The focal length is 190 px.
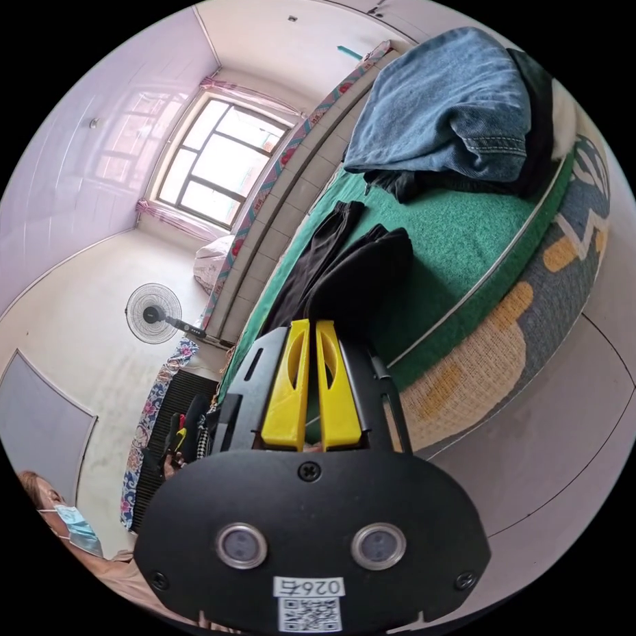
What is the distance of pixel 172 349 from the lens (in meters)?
1.780

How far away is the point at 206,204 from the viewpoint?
2.865 metres

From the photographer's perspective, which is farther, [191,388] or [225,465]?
[191,388]

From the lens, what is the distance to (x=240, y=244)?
5.380 feet

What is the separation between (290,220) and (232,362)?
1312 mm

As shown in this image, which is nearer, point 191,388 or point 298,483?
point 298,483

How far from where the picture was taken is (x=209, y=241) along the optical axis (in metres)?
3.062

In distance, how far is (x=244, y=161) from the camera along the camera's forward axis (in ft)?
8.357

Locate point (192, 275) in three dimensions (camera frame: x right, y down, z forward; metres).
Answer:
(-2.174, -0.759, 2.825)

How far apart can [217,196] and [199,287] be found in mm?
1779

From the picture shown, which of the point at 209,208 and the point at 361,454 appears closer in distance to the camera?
the point at 361,454

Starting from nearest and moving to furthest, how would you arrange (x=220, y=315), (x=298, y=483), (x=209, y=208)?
1. (x=298, y=483)
2. (x=220, y=315)
3. (x=209, y=208)

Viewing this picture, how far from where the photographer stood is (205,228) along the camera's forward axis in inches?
114.67

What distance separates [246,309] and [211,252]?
1.423 meters

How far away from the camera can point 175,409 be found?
1.338m

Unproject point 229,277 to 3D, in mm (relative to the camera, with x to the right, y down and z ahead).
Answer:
(-914, -426, 1815)

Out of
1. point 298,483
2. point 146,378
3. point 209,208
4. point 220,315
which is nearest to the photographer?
point 298,483

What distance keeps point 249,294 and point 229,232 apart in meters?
2.155

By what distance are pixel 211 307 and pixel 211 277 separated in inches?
40.95

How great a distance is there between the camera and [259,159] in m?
2.591

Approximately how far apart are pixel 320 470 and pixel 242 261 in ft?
6.409

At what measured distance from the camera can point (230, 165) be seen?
8.289ft

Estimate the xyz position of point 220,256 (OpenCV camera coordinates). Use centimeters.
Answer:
(-153.1, -98.1, 265.5)
